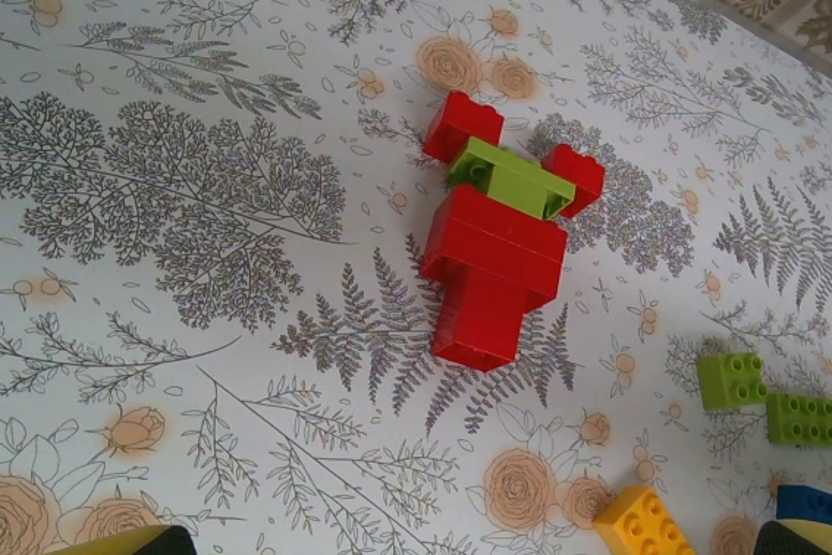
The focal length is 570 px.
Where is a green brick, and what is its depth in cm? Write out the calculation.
Pixel: (730, 376)
Opposite edges: (701, 385), (760, 375)
Size in the image = sqrt((760 - 701)**2 + (385 - 375)**2) = 60 px
Actual size ~ 3.5 cm
Depth = focal length * actual size / size in the image = 570 * 3.5 / 60 = 33.2 cm
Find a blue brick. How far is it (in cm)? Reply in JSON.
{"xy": [798, 501], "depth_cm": 34.0}
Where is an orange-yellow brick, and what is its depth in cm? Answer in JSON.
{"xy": [636, 526], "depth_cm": 28.7}
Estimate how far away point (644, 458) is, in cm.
32.2
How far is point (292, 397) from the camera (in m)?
0.256
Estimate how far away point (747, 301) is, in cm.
38.2
